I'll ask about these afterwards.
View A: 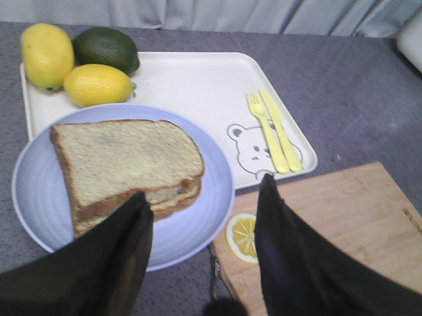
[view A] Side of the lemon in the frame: left.
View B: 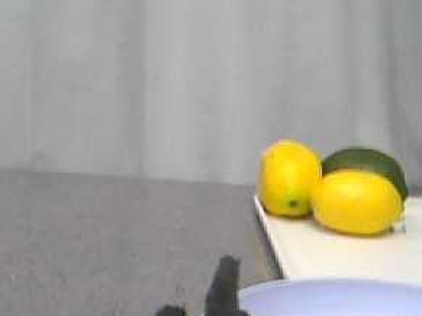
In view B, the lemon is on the right.
